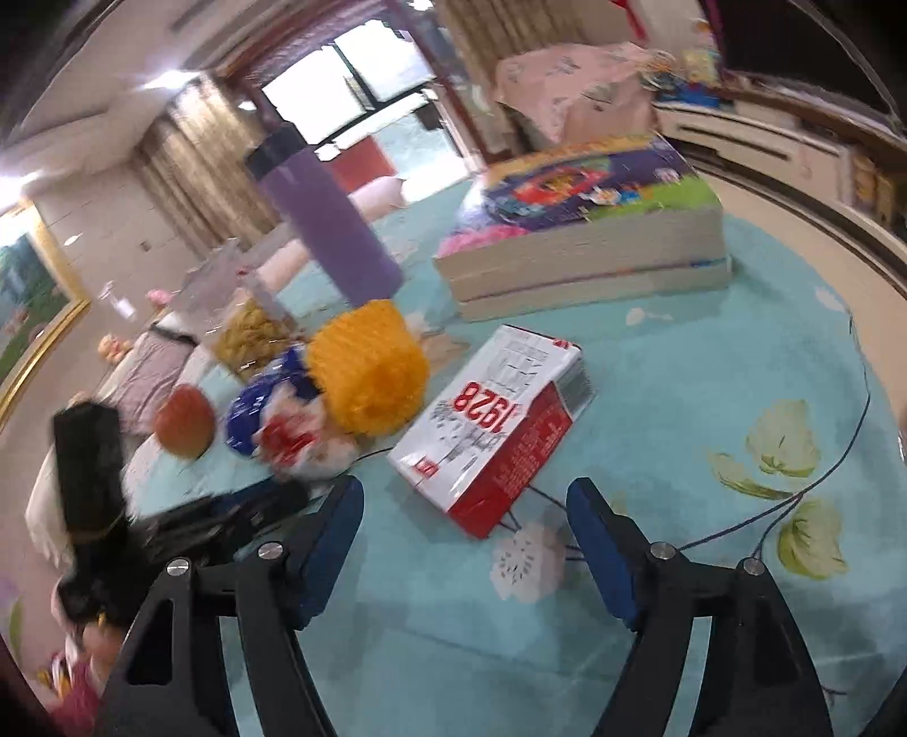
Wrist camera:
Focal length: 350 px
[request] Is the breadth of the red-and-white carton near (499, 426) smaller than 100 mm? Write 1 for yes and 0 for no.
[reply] 1
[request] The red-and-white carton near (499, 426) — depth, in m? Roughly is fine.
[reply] around 0.12 m
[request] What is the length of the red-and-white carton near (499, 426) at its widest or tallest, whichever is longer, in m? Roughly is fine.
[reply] around 0.08 m
